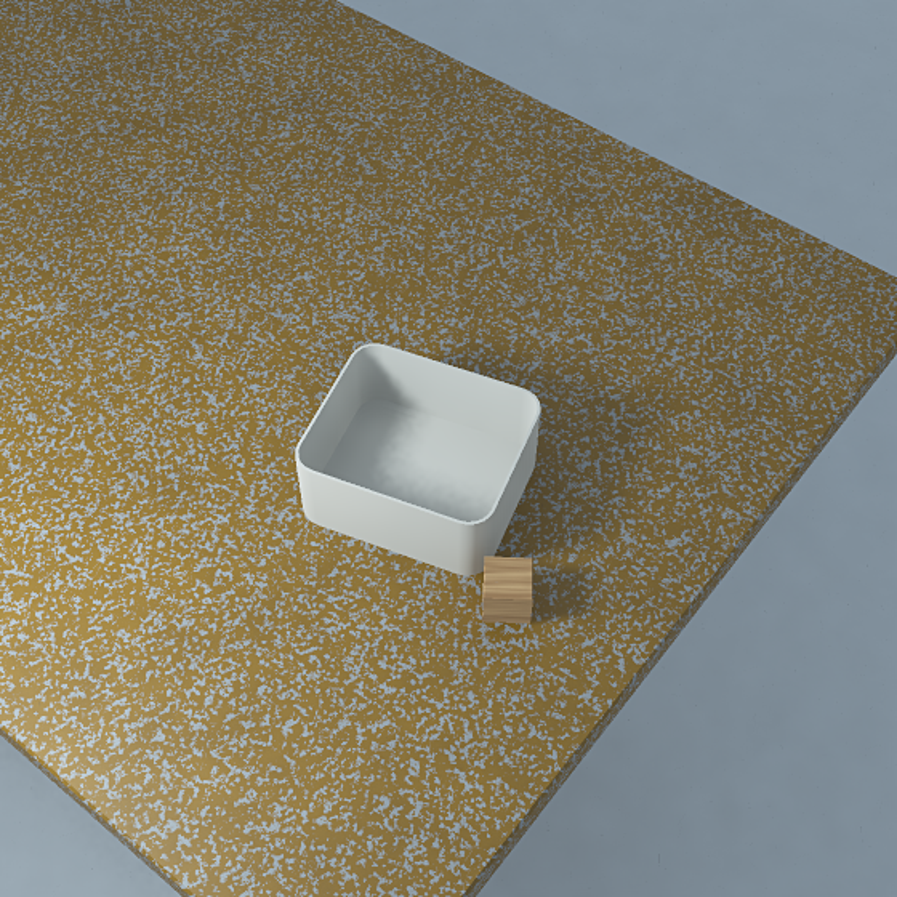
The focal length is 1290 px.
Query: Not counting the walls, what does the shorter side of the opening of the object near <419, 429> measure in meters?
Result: about 0.123 m
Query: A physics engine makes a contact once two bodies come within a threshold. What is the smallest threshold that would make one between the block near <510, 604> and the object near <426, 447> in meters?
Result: about 0.007 m
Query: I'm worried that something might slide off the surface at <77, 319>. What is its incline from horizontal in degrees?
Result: about 0°
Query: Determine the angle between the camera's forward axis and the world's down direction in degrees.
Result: about 37°
